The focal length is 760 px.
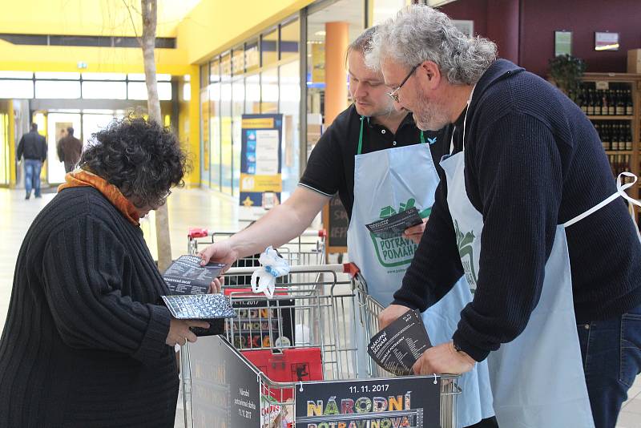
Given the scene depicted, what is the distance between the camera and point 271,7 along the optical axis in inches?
511

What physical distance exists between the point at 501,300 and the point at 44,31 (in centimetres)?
2475

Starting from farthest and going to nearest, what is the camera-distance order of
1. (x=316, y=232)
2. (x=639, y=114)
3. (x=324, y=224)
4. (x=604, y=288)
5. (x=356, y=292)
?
(x=639, y=114) → (x=324, y=224) → (x=316, y=232) → (x=356, y=292) → (x=604, y=288)

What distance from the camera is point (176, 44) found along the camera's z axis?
85.2 ft

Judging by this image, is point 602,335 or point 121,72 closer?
point 602,335

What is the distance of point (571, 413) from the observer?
6.07 ft

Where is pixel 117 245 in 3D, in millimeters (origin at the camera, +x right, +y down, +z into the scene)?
(-532, 83, 2000)

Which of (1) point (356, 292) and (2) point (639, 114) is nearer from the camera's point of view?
(1) point (356, 292)

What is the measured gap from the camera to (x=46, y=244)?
6.37ft

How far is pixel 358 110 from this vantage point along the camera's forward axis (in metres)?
2.74

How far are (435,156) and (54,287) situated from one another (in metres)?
1.45

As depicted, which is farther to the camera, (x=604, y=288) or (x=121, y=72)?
(x=121, y=72)

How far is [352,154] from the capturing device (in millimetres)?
2850

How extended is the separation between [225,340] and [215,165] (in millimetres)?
20629

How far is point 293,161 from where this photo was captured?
1340 centimetres

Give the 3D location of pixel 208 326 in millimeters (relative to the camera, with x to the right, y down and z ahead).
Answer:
(-310, 312, 2117)

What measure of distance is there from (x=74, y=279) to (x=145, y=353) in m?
0.28

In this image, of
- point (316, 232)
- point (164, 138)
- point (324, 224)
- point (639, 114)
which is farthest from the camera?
point (639, 114)

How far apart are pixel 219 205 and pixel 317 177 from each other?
51.0 ft

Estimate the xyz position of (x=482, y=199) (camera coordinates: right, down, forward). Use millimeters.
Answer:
(386, -33, 1817)

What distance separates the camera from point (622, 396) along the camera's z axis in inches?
76.9

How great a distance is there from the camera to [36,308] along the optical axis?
78.6 inches

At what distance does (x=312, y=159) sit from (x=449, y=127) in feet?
1.86
